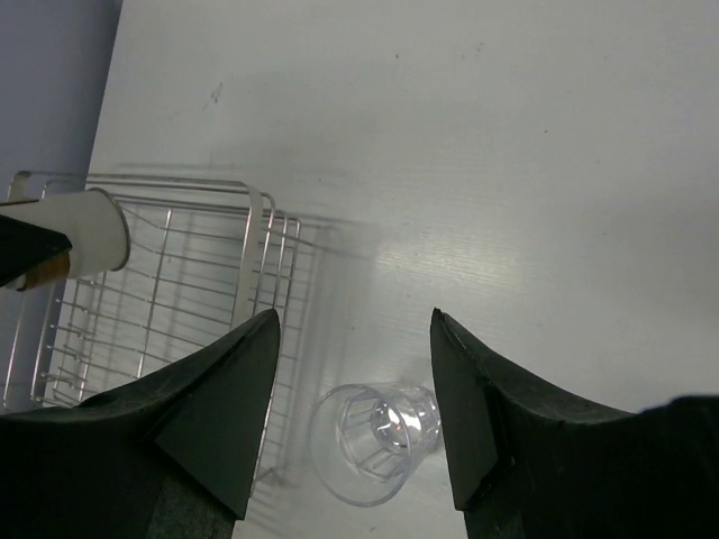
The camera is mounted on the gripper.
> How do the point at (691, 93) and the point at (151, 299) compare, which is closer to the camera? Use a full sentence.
For the point at (691, 93) versus the point at (151, 299), closer to the camera is the point at (691, 93).
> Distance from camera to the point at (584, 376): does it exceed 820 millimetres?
no
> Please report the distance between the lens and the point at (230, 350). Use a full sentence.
The distance between the camera and the point at (230, 350) comes out to 105 millimetres.
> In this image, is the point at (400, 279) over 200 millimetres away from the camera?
yes
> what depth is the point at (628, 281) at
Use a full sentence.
Relative to the camera, the point at (628, 281) sits at a depth of 322 millimetres.
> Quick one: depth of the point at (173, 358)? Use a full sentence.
The point at (173, 358) lies at roughly 532 millimetres from the camera.
